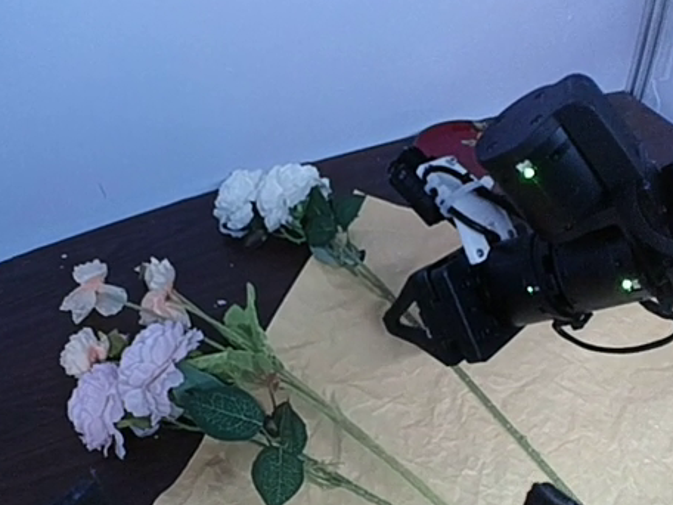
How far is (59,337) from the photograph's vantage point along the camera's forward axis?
1.388 ft

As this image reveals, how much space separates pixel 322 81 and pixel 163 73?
18.4cm

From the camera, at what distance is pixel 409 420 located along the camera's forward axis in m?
0.36

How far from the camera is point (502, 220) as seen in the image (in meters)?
0.30

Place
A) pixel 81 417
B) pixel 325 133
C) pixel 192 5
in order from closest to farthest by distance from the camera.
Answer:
pixel 81 417, pixel 192 5, pixel 325 133

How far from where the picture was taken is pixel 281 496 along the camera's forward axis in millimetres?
257

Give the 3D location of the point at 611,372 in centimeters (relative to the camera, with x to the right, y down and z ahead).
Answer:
(23.4, 10.0, 37.0)

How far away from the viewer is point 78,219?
1.762ft

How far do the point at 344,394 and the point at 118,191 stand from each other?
358mm

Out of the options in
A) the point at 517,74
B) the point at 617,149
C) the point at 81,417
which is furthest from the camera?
the point at 517,74

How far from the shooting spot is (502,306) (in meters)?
0.29

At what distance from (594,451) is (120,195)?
0.55 m

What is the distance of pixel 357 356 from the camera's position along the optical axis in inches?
15.73

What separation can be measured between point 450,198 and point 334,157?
1.085 feet

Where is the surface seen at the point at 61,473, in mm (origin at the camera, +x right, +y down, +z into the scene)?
(-216, 175, 324)

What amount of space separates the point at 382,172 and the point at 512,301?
33.0 cm

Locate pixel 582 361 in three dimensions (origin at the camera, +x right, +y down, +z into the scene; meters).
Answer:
(0.209, 0.091, 0.381)

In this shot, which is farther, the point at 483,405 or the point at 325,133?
the point at 325,133

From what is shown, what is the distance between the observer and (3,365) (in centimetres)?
39.8

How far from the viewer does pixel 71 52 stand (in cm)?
42.0

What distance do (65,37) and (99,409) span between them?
1.155 feet

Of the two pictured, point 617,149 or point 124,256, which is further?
point 124,256
